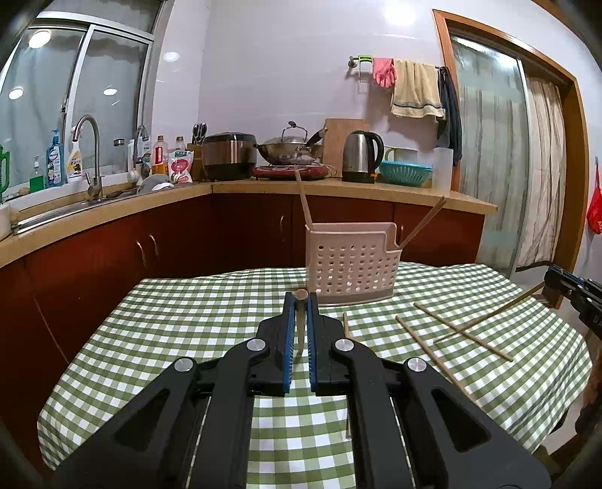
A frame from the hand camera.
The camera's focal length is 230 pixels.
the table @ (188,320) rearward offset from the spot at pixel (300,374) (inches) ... 3.5
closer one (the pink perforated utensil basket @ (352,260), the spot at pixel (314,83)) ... pink perforated utensil basket @ (352,260)
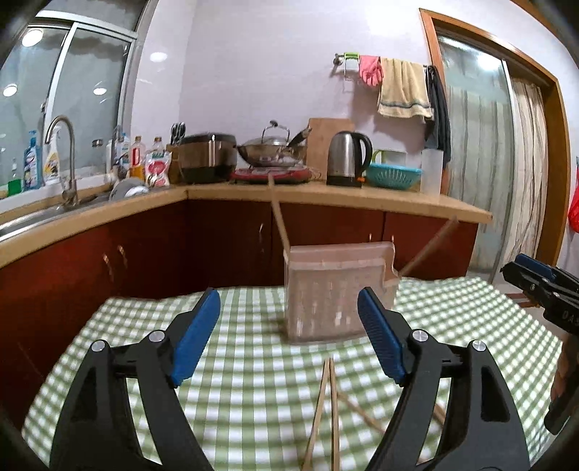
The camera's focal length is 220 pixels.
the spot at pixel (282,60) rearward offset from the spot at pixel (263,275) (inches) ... 9.6
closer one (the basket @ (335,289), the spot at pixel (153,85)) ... basket @ (335,289)
